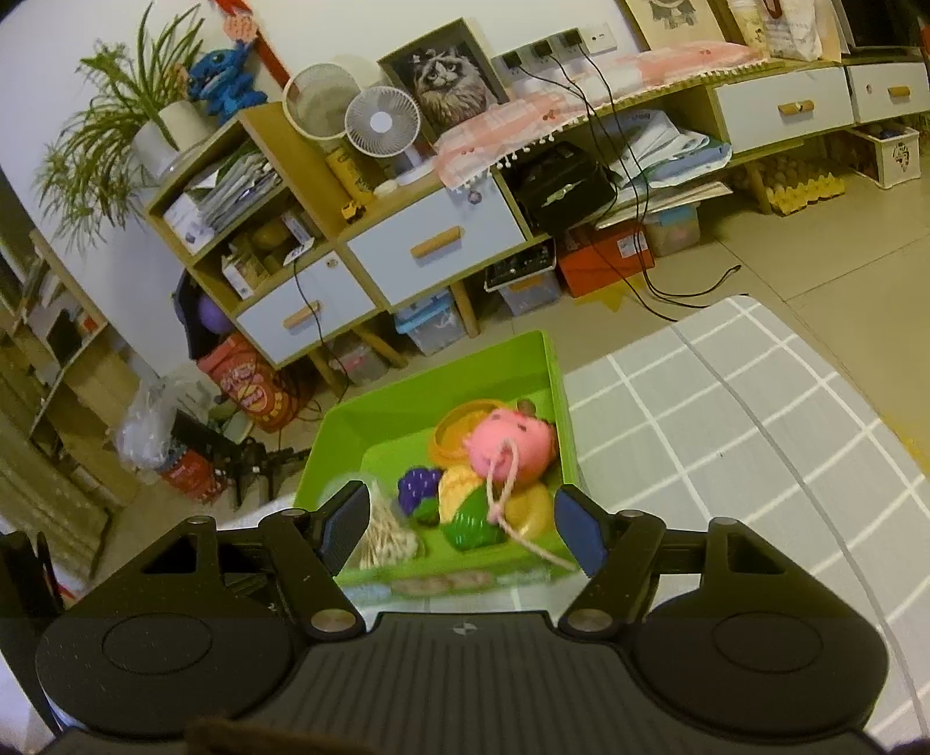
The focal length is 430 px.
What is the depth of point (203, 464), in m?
1.168
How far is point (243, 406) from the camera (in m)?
1.278
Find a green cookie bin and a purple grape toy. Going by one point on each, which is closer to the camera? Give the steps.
Green cookie bin: at (379, 434), depth ≈ 46.3 cm
Purple grape toy: at (421, 483), depth ≈ 33.7 cm
Comparison: 33.7 < 46.3
Answer: purple grape toy
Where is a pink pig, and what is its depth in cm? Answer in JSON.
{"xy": [534, 436], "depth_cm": 27.2}
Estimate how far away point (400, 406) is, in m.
0.435
